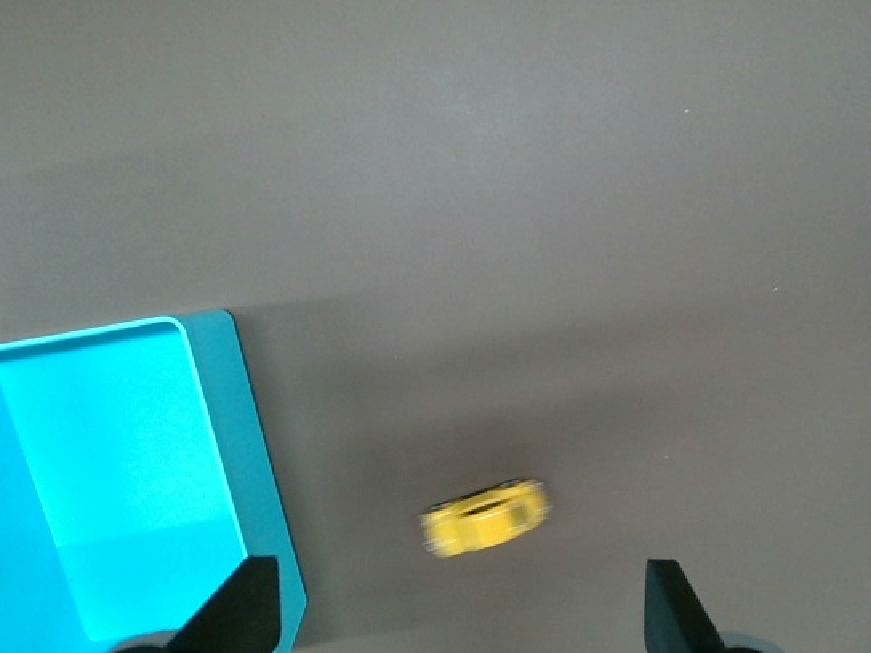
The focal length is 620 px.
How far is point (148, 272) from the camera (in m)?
0.54
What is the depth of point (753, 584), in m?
0.61
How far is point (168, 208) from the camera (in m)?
0.53
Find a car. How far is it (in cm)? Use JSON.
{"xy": [485, 516], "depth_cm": 52.5}
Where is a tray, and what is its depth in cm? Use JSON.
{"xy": [132, 488], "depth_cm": 58.0}
